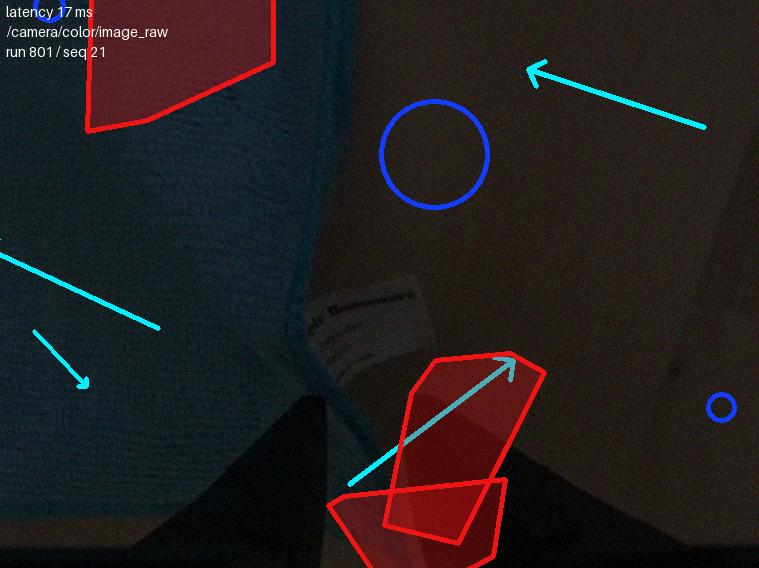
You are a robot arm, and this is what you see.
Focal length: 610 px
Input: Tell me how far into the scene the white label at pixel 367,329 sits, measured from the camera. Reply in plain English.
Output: Seen from the camera, the white label at pixel 367,329 lies at a depth of 13.5 centimeters.
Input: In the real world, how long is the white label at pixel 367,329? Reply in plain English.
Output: The overall length of the white label at pixel 367,329 works out to 2.8 centimeters.
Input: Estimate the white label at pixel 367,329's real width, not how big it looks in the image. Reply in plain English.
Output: The width of the white label at pixel 367,329 is 1.8 centimeters.
